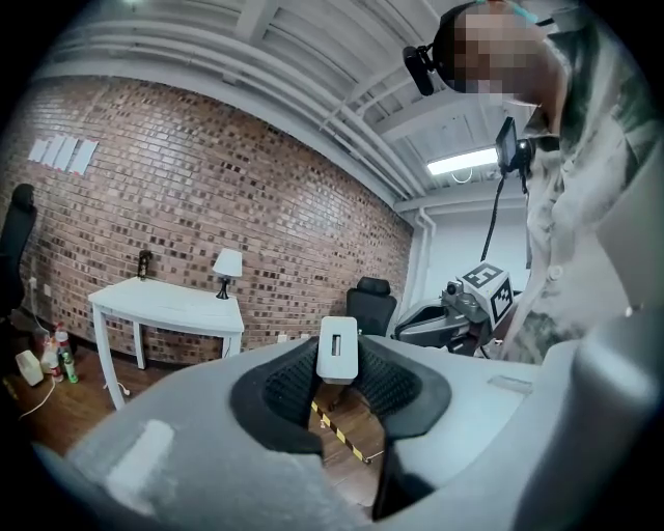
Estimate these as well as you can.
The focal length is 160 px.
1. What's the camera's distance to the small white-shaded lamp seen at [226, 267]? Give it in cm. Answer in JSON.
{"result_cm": 92}
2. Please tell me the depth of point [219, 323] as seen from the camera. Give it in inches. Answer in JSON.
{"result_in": 25}
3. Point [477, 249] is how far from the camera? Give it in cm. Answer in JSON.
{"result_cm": 178}
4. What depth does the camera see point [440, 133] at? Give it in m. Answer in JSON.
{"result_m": 1.28}
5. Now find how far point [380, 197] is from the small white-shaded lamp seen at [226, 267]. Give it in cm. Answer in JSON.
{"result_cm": 205}
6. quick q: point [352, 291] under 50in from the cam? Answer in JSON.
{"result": false}
